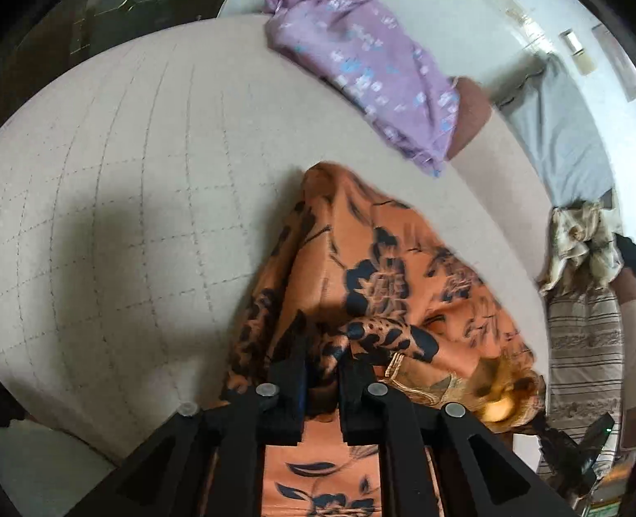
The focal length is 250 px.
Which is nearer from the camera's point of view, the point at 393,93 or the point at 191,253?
the point at 191,253

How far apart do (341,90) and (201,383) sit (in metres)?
0.41

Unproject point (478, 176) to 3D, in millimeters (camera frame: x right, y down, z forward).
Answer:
(417, -222, 546)

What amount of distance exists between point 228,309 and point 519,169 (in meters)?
0.78

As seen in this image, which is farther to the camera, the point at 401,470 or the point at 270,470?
the point at 270,470

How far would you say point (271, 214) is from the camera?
0.19 metres

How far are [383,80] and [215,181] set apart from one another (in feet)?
1.18

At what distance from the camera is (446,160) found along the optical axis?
0.55 m

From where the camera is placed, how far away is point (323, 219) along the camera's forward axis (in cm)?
14.6

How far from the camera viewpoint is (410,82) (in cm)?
39.4

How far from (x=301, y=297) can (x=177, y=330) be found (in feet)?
0.25

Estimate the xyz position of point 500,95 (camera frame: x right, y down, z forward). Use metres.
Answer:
(0.570, -0.529, 0.522)

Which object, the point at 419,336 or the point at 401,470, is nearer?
the point at 401,470

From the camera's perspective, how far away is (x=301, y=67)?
0.32 m

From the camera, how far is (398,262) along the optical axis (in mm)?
174

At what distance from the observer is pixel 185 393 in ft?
0.38

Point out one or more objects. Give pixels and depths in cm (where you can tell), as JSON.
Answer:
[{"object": "beige quilted sofa seat", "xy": [113, 197], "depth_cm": 13.1}, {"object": "crumpled cream cloth", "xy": [580, 239]}, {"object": "purple floral garment", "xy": [373, 70], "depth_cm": 34.5}]

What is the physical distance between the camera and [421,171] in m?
0.39
